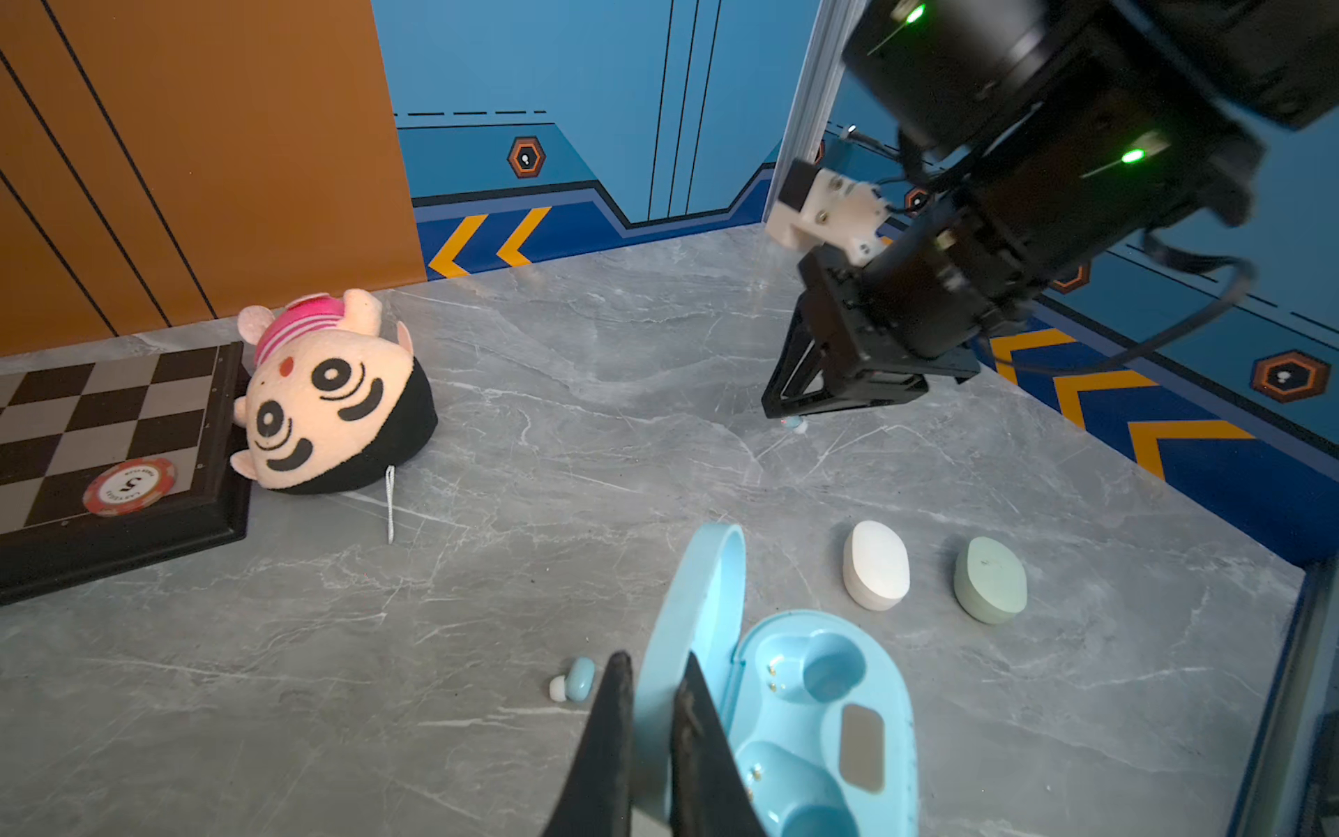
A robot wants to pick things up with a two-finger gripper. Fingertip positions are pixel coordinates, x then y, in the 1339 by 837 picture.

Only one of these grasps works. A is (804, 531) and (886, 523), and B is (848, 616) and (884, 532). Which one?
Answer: B

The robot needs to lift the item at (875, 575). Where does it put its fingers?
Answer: [[817, 565], [918, 577]]

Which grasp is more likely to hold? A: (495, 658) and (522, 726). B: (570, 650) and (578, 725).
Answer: B

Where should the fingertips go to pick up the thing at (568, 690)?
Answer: [[559, 656], [590, 723]]

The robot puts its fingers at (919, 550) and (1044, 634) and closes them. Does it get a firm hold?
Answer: Yes

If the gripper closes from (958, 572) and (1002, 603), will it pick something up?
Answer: No

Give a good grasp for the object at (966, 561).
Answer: [[932, 555], [1030, 622]]

